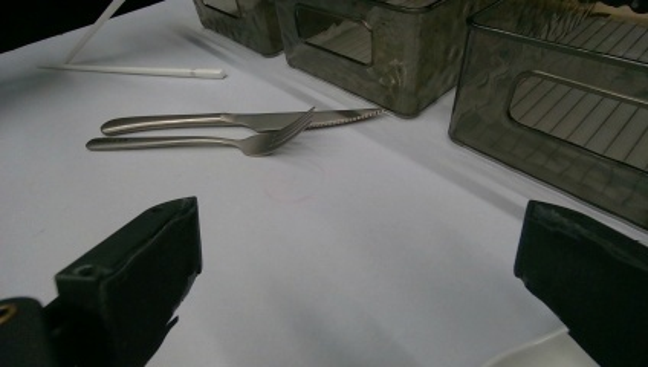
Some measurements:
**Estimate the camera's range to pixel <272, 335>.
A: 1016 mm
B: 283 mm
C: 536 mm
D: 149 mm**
D

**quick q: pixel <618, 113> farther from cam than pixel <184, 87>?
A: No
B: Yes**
A

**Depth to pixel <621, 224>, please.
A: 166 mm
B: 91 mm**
A

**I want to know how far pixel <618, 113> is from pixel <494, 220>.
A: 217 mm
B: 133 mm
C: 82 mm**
B

